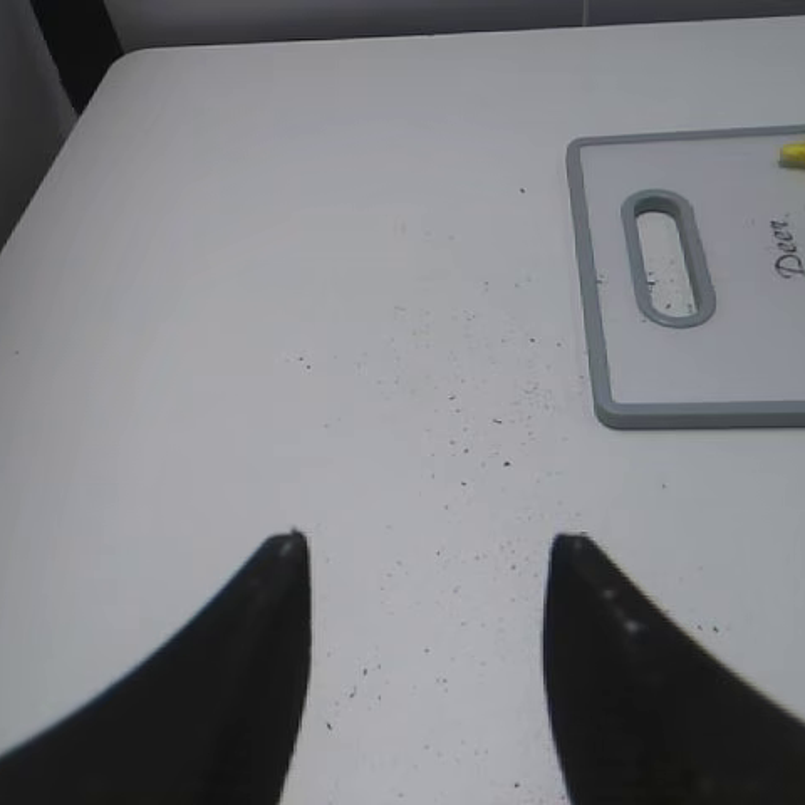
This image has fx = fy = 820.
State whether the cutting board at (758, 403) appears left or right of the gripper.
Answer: Right, that's it.
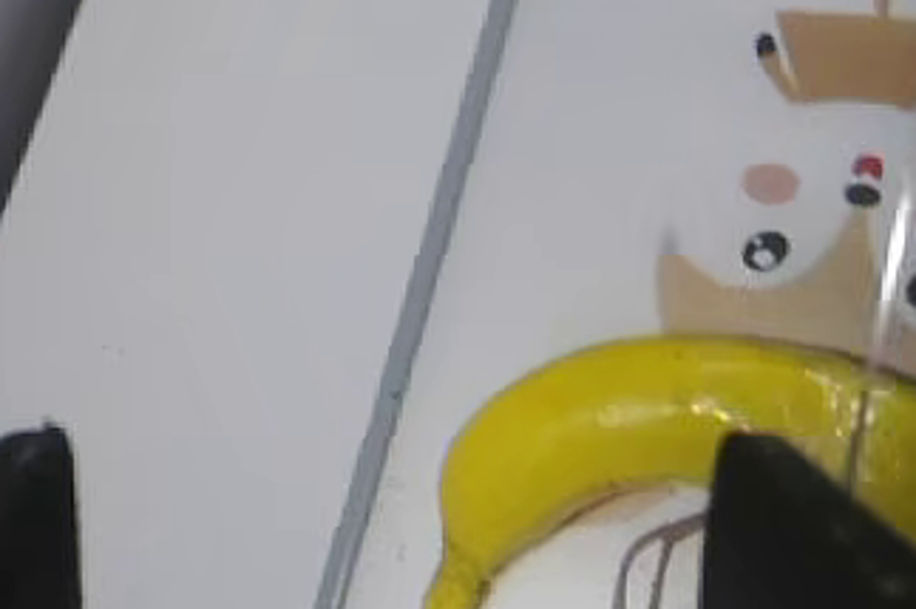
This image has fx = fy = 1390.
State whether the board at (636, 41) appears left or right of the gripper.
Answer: Right, that's it.
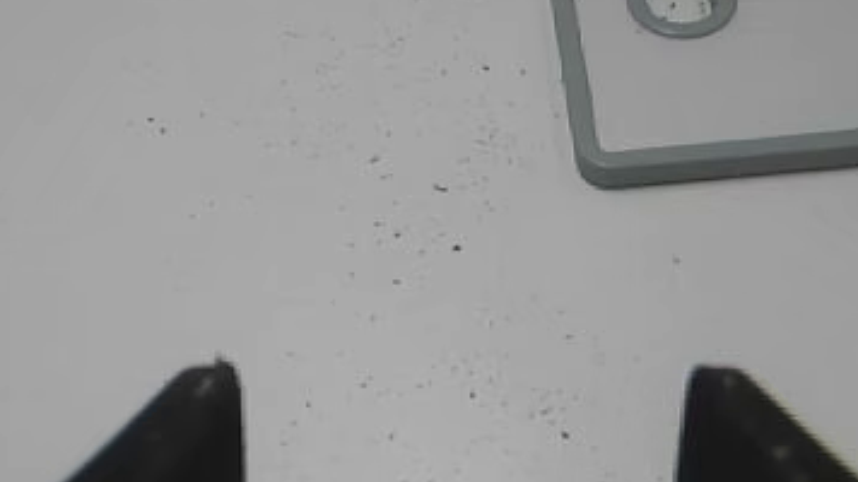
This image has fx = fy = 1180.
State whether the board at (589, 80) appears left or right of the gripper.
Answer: Right, that's it.
